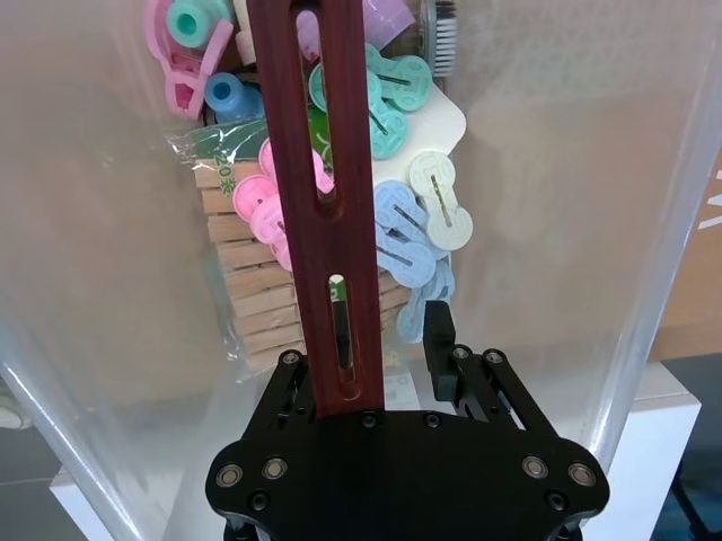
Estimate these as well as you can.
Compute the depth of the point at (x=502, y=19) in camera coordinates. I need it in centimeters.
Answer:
22.5 centimeters.
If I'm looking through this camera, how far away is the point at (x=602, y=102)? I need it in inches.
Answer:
9.9 inches.
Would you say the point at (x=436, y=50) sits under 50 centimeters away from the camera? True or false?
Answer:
True.
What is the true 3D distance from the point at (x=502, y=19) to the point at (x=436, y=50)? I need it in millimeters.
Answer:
41 millimeters.
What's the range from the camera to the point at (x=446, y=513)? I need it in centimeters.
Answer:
9.9 centimeters.
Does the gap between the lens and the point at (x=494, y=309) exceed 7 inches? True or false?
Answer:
True.
